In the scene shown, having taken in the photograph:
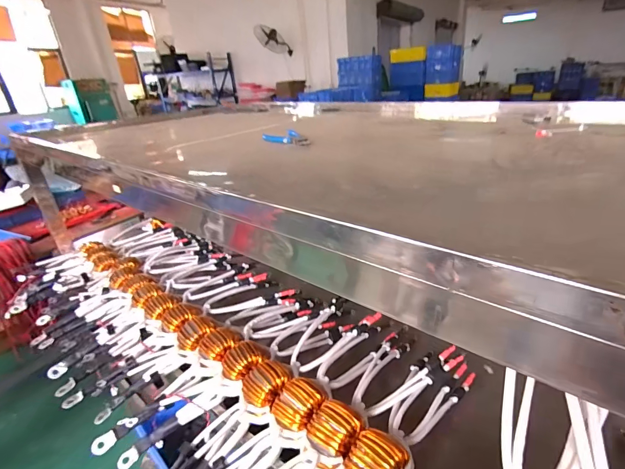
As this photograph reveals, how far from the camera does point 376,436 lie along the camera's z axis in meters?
0.450

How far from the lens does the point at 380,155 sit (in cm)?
48.4

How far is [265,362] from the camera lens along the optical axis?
0.586 metres

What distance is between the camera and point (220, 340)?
0.643m

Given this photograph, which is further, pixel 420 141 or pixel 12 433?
pixel 12 433

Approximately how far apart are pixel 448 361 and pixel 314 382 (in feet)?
0.726

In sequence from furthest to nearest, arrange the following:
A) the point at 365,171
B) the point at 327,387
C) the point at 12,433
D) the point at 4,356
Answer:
the point at 4,356 → the point at 12,433 → the point at 327,387 → the point at 365,171

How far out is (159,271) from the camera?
935 millimetres

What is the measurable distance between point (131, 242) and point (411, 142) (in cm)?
92.9

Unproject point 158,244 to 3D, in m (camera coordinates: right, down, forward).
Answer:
(-0.473, 0.031, 1.111)

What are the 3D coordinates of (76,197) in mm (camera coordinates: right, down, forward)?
(-1471, -230, 2286)

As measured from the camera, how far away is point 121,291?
0.864 metres

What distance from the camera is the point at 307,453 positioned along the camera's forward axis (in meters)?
0.464

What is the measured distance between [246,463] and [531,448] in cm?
36.3

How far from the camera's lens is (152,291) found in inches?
31.99

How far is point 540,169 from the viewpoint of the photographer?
368mm

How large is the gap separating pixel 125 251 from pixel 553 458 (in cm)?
108.5

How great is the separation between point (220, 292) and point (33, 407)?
5.158ft

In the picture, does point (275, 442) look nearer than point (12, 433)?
Yes

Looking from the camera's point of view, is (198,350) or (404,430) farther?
(198,350)

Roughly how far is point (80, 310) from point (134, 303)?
0.504 feet

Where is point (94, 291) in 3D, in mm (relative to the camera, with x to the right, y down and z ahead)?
(-527, 137, 884)

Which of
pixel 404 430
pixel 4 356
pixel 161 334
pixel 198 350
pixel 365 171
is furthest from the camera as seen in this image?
pixel 4 356
